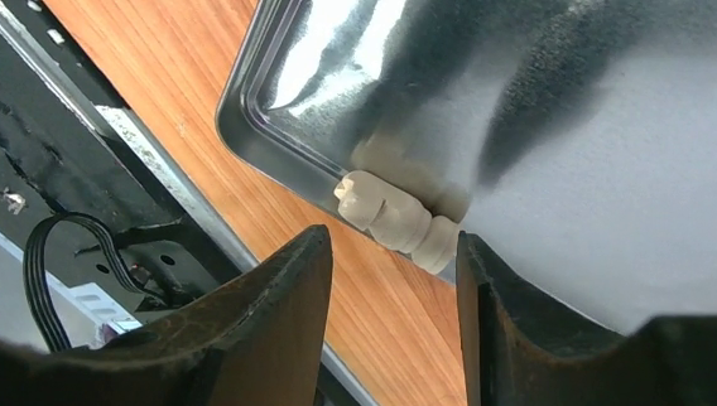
Pixel (524, 315) is less than 5 centimetres from camera, true? nope
For my depth test, please say which of pixel (216, 3) and pixel (19, 230) is the farther object. pixel (19, 230)
pixel (25, 212) further from lens than pixel (439, 225) yep
